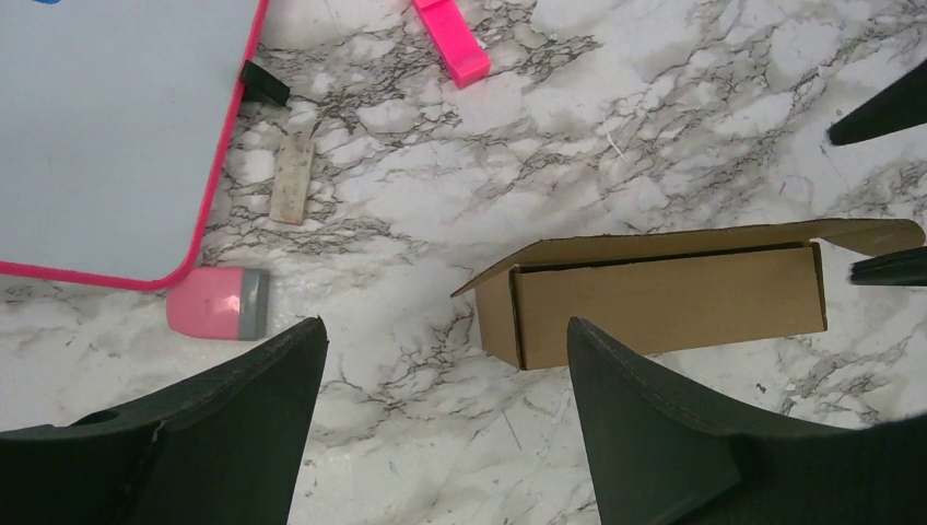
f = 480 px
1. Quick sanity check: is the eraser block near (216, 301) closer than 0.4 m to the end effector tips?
yep
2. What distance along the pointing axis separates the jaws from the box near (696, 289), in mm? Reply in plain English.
Moving straight along its axis, the tool tip reaches the level of the box near (696, 289) after 68 mm.
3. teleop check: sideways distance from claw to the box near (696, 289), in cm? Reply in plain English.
The lateral shift required before the jaws line up with the box near (696, 289) is 12.8 cm right.
